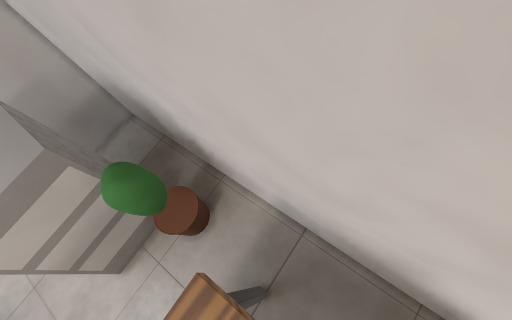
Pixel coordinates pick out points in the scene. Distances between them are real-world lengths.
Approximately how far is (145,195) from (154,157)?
873mm

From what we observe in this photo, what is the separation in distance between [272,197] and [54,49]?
4.835 ft

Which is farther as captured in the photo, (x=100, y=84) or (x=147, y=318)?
(x=100, y=84)

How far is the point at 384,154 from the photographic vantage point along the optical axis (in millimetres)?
320

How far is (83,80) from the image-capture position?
5.278ft

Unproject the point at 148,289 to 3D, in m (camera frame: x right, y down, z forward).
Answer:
(-0.609, 0.734, 1.420)

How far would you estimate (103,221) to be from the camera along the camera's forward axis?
1194 mm

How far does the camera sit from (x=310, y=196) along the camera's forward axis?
73.6 centimetres

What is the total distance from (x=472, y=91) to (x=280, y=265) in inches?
51.02

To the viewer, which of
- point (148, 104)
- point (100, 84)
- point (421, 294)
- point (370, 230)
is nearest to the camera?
point (370, 230)

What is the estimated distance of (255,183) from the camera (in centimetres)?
116.4

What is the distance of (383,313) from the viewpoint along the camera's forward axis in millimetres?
1153

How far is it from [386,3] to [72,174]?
1131 mm

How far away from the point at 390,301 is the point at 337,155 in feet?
3.694

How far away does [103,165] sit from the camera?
1.298 m

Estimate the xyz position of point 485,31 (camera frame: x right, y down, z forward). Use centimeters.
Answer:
(13.6, -7.6, 14.8)

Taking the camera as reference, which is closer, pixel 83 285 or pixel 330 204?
pixel 330 204

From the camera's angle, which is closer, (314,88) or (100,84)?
(314,88)

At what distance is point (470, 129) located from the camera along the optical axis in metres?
0.211

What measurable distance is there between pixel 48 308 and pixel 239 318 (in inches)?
62.20

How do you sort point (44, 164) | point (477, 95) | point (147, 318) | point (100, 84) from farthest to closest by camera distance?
1. point (100, 84)
2. point (147, 318)
3. point (44, 164)
4. point (477, 95)

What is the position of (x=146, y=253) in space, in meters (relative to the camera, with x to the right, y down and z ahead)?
(-0.659, 0.563, 1.509)

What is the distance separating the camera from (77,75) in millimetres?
1568
